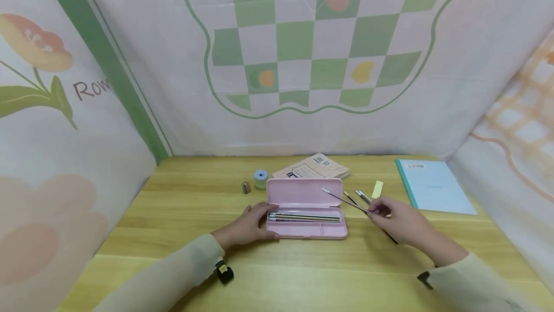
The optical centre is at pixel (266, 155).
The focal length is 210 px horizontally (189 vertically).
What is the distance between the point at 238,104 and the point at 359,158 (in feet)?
1.564

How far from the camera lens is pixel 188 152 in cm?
78.8

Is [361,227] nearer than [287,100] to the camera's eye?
Yes

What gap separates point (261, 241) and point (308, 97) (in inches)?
17.59

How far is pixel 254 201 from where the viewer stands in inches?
24.50

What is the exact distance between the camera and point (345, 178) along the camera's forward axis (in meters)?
0.660

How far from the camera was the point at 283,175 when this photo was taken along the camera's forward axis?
690 millimetres

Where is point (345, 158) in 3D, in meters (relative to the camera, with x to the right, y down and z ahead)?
(0.287, 0.011, 0.751)

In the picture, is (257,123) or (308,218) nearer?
(308,218)

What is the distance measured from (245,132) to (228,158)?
6.12 inches

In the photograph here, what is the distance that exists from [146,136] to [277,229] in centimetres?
54.5

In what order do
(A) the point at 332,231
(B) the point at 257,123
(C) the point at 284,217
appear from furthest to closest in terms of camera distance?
(B) the point at 257,123 → (C) the point at 284,217 → (A) the point at 332,231

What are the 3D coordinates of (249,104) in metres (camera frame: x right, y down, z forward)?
(-0.051, -0.168, 0.608)

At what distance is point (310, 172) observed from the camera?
681mm

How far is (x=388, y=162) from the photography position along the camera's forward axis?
70.9 centimetres

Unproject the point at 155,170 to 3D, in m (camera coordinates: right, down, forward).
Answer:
(-0.408, 0.061, 0.759)

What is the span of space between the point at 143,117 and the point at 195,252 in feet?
1.656

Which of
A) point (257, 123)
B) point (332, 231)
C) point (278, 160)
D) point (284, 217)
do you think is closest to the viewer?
point (332, 231)

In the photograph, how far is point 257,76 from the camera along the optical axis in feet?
1.778

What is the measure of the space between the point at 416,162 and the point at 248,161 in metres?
0.573

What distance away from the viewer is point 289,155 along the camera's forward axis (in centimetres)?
78.8

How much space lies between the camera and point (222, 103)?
610 mm

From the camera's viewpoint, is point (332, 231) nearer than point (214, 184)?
Yes
